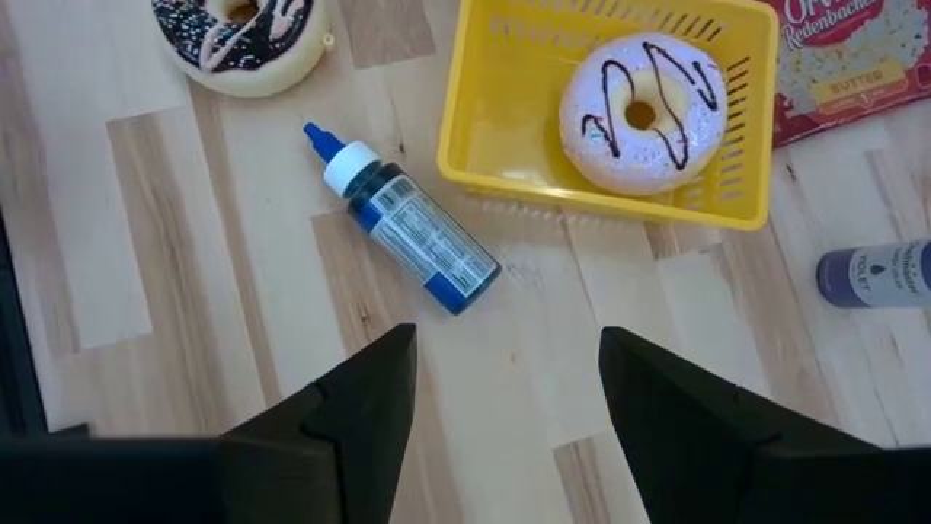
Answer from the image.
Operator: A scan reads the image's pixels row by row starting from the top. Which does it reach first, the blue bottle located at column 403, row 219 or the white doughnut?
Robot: The white doughnut.
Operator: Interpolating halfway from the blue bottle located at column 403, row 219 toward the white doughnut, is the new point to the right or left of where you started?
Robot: Right.
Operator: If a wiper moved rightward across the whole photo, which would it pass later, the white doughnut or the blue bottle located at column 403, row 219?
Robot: The white doughnut.
